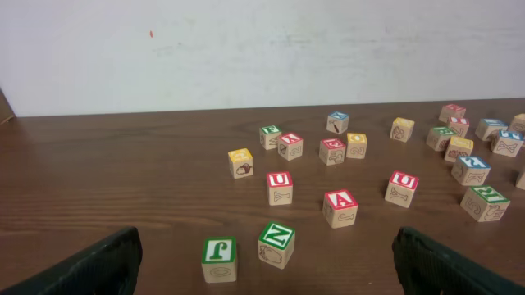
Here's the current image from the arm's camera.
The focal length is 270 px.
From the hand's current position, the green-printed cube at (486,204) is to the right.
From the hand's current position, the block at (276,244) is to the right.
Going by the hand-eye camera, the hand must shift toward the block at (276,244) down.
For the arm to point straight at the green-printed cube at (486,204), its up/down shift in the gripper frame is 11.7 cm down.
